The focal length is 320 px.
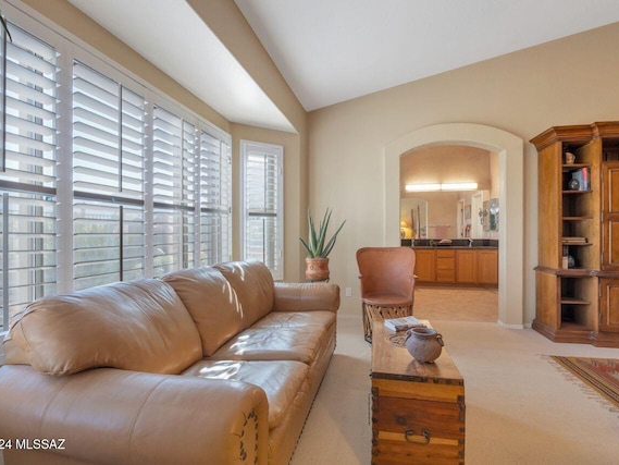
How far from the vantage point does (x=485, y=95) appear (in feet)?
13.1

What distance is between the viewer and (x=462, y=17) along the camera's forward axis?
9.89 feet

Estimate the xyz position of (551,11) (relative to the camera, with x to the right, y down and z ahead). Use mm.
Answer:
(2427, -2216, 3161)

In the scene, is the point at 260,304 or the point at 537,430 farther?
the point at 260,304

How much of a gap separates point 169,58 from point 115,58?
1.20 feet

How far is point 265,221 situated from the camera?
3983 mm

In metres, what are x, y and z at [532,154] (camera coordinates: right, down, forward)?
(2.74, -0.96, 3.87)

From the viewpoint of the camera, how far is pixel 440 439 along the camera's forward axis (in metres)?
1.44

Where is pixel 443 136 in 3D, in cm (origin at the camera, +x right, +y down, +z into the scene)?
(170, -121, 404)

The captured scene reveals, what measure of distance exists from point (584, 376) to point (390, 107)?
3.51m

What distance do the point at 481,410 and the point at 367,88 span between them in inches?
145

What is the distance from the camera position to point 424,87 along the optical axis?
4.16 meters

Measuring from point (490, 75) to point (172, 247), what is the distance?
4176mm

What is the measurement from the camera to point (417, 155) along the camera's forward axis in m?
7.51

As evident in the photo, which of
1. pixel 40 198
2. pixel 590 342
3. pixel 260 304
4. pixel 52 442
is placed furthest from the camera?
pixel 590 342

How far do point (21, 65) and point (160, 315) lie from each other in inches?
52.4

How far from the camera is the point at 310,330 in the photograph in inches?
87.5

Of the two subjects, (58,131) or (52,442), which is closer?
(52,442)

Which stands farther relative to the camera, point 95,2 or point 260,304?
point 260,304

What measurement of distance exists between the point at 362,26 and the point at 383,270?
2.48 metres

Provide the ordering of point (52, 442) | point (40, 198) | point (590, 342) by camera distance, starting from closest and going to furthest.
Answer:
point (52, 442)
point (40, 198)
point (590, 342)

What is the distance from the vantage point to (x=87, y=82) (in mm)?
1904

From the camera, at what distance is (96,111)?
6.43ft
